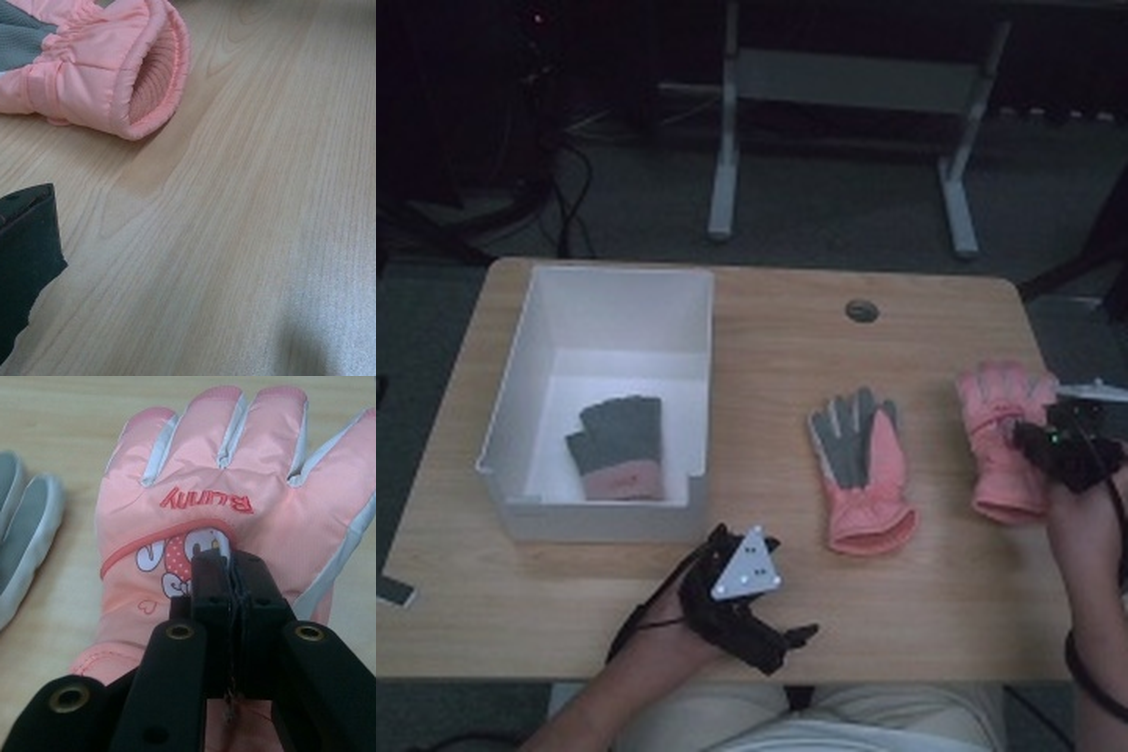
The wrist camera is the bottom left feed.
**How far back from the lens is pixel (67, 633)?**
0.199 m.

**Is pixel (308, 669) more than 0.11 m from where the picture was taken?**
No.

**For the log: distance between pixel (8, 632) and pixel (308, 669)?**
0.191 m.

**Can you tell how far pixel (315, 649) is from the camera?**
0.065 m.

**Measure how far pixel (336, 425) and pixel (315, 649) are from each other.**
0.269 m.

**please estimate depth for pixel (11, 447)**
0.277 m.

